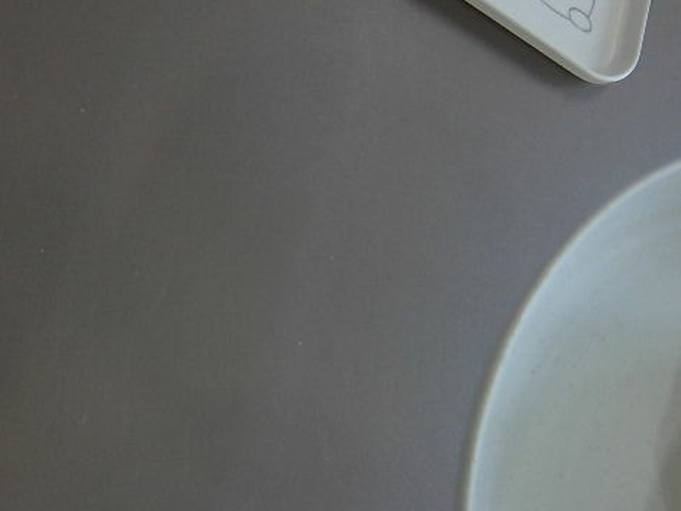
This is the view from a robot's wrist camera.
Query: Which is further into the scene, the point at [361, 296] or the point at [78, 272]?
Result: the point at [361, 296]
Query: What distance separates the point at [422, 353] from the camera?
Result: 32.9cm
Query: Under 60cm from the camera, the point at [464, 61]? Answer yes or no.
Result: yes
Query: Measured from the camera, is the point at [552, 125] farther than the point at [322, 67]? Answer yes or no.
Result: yes
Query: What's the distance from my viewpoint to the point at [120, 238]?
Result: 27.0cm
